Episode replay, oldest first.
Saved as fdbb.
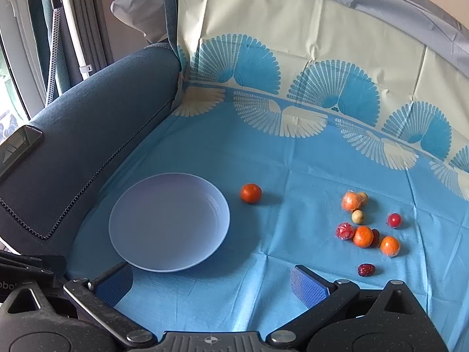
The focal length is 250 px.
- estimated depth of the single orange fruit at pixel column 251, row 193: 42.3 cm
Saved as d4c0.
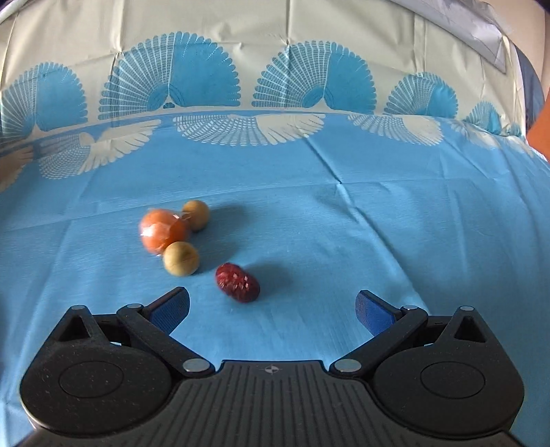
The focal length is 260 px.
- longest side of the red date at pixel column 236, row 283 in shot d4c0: 3.4 cm
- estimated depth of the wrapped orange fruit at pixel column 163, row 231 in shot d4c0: 18.1 cm
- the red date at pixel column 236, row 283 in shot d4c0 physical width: 2.0 cm
